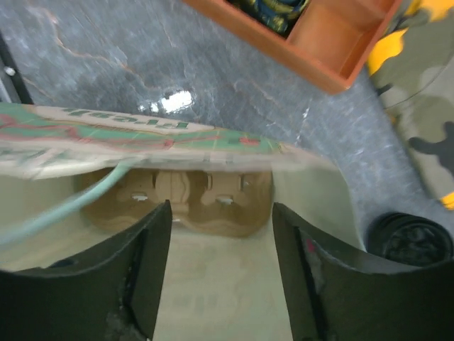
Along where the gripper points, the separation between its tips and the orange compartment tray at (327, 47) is 27 centimetres.
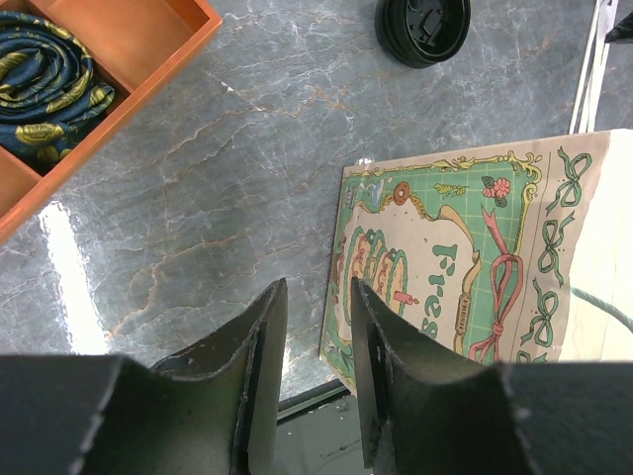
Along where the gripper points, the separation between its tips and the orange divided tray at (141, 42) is 24 centimetres.
